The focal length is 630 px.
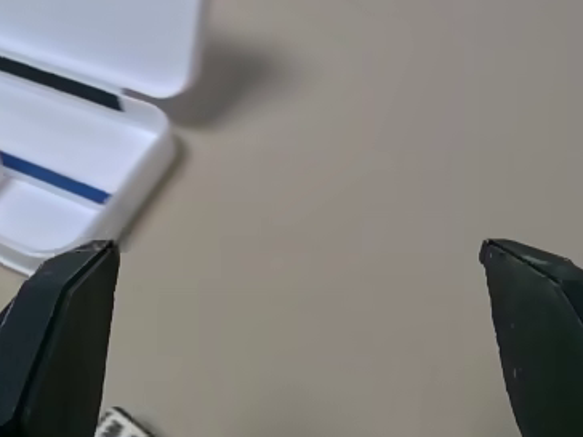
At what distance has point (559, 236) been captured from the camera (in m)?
0.244

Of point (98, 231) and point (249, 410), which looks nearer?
point (249, 410)

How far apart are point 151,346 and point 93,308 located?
4.55 inches

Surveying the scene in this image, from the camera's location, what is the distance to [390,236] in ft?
0.799

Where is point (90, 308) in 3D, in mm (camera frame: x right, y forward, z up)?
(-33, 101, -15)

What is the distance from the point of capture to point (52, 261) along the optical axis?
0.103m

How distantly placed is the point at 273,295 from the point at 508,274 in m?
0.126

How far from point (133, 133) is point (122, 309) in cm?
8.6

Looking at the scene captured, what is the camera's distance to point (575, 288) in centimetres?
9.5

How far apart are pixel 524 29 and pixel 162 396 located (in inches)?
9.90

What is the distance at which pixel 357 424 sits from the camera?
19.8 centimetres

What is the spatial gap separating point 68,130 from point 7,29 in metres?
0.063

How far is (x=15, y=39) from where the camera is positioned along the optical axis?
0.940 ft

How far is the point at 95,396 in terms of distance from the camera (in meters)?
0.103

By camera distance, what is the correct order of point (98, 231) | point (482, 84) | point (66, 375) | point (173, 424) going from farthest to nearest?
point (482, 84) → point (98, 231) → point (173, 424) → point (66, 375)

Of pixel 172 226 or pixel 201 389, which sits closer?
pixel 201 389

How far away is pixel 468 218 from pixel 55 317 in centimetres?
19.1

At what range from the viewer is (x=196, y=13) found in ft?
0.832

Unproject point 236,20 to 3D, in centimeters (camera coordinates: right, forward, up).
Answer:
(-2.9, 32.5, 10.2)

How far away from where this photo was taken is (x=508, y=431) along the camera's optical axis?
198 mm

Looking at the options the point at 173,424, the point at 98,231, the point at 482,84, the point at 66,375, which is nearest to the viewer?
the point at 66,375

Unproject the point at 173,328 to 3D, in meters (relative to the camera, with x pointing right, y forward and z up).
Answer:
(-0.041, 0.218, -0.039)

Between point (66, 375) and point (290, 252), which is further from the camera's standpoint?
point (290, 252)
